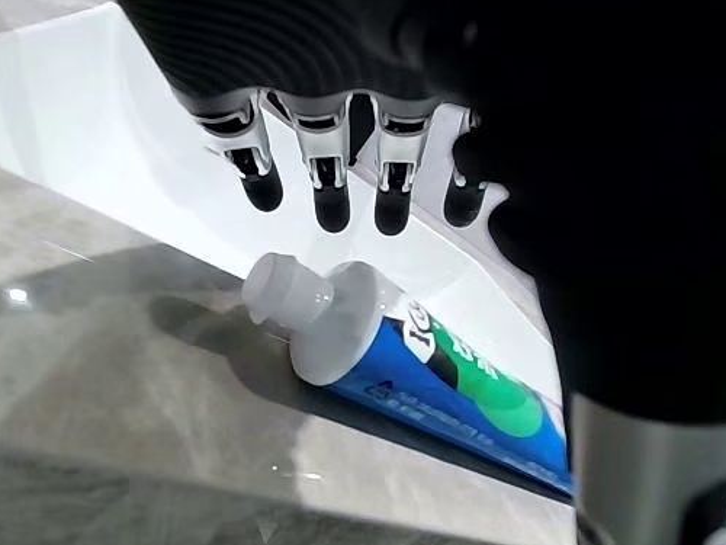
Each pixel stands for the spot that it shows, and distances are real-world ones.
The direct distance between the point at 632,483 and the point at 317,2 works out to 3.6 in.
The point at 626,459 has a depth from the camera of 2.9 in.
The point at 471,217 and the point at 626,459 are 4.1 in apart.
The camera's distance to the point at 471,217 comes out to 6.5 in.
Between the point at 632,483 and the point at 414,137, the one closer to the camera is the point at 632,483.
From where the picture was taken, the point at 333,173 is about 6.0 in away.
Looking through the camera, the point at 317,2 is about 2.7 in away.
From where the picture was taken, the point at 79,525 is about 3.2 in away.
